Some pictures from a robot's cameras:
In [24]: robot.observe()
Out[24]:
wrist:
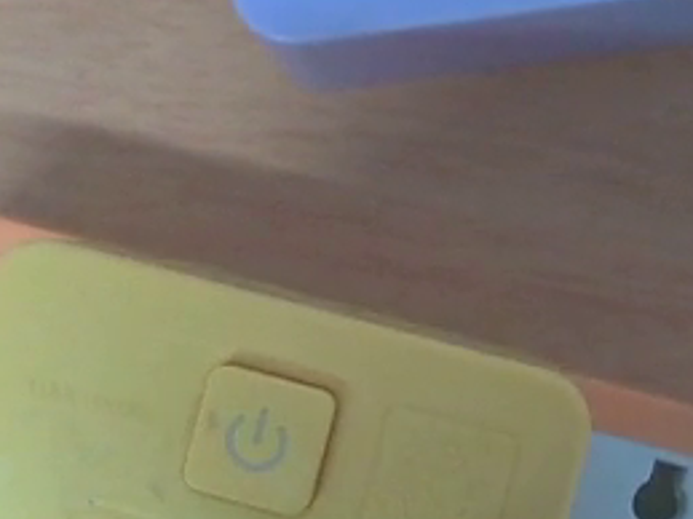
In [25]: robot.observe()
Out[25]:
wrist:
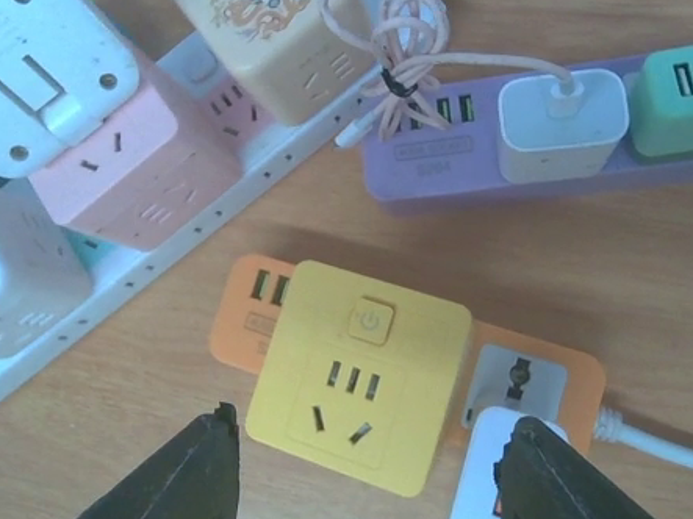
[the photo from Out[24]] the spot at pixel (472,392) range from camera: 3.8 inches.
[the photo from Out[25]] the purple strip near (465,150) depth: 9.9 inches.
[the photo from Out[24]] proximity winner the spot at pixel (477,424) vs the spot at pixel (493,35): The spot at pixel (477,424).
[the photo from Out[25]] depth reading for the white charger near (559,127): 8.0 inches.
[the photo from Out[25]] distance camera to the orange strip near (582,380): 9.0 inches.
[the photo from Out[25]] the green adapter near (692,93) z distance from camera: 7.6 inches.
